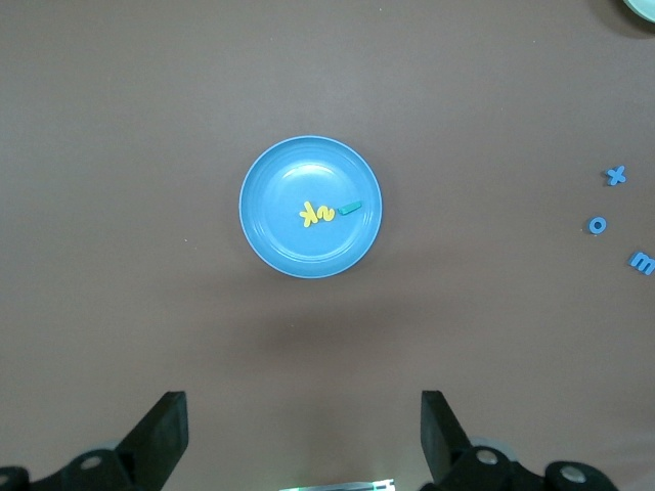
From this photo, how wide is the round blue plate at <269, 237>? Answer in a sentence. The real-world width of the round blue plate at <269, 237> is close to 19.8 cm.
how far is it the brown table at <123, 123> to the round medium-blue plate at <311, 207>
Answer in a sentence. The Euclidean distance from the brown table at <123, 123> to the round medium-blue plate at <311, 207> measures 28.4 cm.
How far from the camera would you say the brown table at <123, 123> is? Answer in a sentence. Along the camera's viewing axis, the brown table at <123, 123> is 54.4 cm out.
